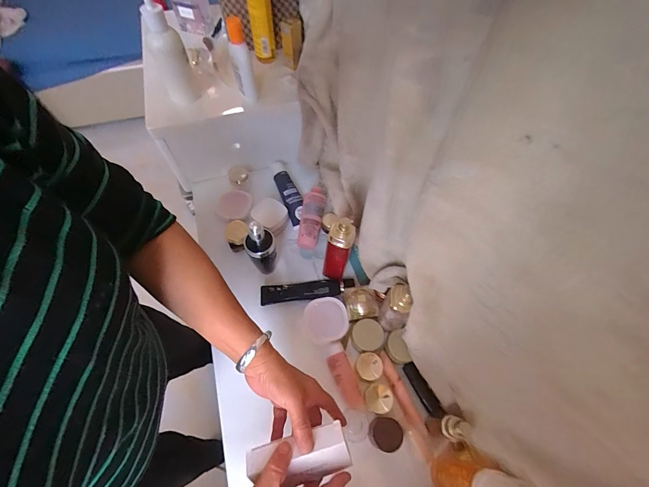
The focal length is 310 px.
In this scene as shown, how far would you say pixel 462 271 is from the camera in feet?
1.038

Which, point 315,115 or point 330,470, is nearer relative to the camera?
point 330,470

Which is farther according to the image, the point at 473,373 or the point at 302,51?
the point at 302,51

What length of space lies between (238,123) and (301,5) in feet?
0.803

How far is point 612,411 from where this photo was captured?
0.597ft

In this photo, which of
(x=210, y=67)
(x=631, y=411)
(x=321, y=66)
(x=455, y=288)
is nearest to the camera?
(x=631, y=411)

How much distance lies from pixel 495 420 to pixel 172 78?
2.220ft

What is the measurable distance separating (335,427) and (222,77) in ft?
2.010

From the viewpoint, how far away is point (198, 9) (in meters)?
0.656

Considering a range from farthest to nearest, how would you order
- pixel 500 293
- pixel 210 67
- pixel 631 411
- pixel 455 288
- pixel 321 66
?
pixel 210 67, pixel 321 66, pixel 455 288, pixel 500 293, pixel 631 411

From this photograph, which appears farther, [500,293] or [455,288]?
[455,288]

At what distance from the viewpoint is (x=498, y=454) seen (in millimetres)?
332

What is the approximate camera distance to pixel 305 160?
2.122 feet

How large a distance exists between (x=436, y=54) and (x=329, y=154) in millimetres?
418

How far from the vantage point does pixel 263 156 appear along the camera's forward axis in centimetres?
69.0

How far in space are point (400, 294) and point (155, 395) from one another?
30.3 cm

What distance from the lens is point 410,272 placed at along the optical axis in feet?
1.226

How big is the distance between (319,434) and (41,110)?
15.12 inches

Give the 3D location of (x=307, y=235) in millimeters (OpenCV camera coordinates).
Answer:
(-30, -15, 553)

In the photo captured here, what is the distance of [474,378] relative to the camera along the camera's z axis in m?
0.364

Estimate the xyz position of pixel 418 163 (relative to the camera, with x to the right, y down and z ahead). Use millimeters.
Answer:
(97, -83, 322)

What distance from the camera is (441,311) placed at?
0.369m

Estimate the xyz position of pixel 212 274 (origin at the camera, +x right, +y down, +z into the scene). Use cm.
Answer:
(-12.8, 3.6, 35.6)
